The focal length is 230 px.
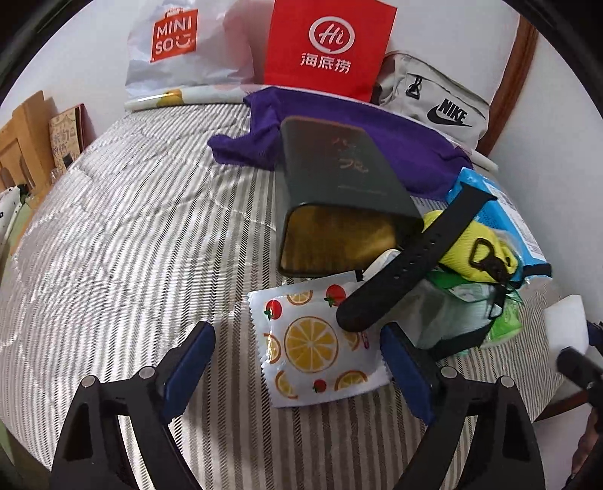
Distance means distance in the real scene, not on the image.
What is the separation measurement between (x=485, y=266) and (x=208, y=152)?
27.2 cm

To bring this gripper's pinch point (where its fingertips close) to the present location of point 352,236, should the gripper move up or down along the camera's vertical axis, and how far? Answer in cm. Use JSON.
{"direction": "up", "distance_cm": 4.9}

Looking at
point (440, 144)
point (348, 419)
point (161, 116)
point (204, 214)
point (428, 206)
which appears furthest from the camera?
point (440, 144)

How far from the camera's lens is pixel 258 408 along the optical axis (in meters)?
0.103

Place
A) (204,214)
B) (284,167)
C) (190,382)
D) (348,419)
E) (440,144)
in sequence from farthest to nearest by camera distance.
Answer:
(440,144), (204,214), (284,167), (348,419), (190,382)

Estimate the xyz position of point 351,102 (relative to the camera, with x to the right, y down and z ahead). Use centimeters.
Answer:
(9.3, -27.9, 32.7)

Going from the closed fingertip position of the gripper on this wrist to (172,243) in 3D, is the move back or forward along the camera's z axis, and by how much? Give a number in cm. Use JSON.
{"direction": "forward", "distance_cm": 2.0}

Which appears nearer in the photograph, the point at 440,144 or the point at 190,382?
the point at 190,382

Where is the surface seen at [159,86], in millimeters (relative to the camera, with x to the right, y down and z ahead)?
(-246, -314, 268)

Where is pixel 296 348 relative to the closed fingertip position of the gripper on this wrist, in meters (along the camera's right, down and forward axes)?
(0.000, 0.009, -0.018)

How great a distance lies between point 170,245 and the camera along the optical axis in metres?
0.149

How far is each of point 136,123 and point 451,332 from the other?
1.557 ft

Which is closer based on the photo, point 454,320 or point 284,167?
point 454,320

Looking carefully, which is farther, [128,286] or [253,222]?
[253,222]

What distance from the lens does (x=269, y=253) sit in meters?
0.160

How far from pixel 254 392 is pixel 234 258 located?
0.087 meters

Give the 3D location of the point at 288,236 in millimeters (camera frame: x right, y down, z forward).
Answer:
(-5, -13, 119)

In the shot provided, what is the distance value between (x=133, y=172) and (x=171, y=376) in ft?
0.751

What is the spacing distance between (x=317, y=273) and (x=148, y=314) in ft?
0.370

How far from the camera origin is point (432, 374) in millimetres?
70

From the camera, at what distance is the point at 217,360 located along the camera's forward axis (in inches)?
4.47

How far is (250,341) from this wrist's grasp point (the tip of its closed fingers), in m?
0.029

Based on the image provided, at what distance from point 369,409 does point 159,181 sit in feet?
0.828

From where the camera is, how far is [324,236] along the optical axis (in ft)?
0.398

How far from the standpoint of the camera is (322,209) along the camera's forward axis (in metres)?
0.105

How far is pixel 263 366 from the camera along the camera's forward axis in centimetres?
11.5

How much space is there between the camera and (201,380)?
0.347 ft
